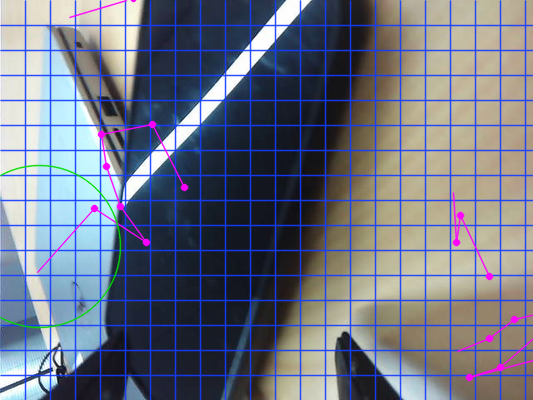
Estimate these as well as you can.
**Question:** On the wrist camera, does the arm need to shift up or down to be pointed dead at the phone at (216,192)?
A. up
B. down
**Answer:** A

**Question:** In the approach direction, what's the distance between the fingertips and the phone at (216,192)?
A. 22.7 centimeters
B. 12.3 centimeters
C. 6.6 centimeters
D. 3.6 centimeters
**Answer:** D

